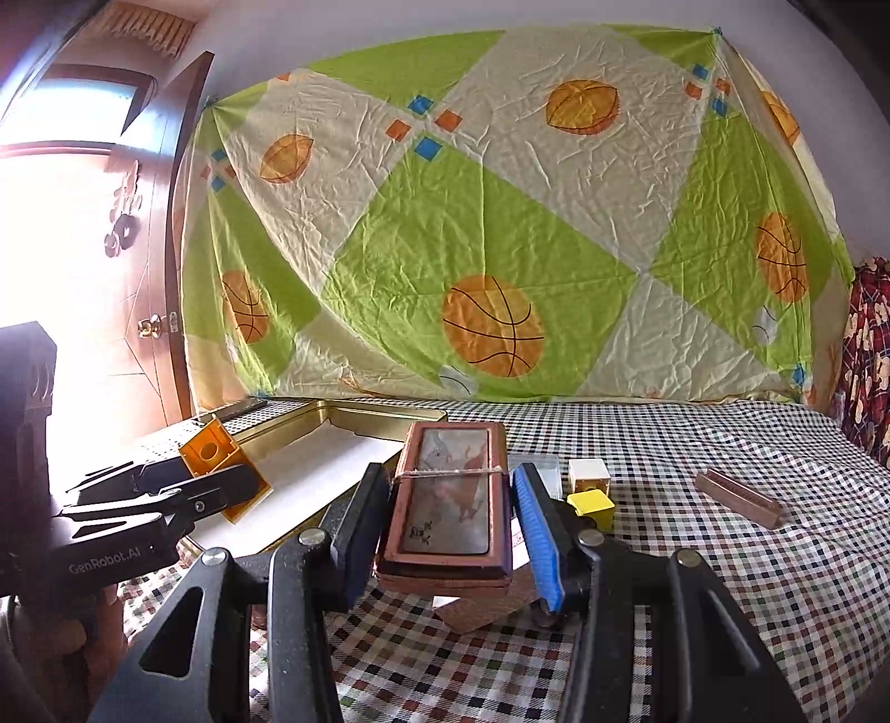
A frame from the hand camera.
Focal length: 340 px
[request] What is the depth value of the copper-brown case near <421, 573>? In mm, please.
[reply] 90 millimeters
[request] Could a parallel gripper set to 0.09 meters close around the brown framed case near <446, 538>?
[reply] Yes
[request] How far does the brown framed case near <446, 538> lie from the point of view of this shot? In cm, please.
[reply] 9.8 centimeters
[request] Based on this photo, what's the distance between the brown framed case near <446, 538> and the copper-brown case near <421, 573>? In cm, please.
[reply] 1.4 centimeters
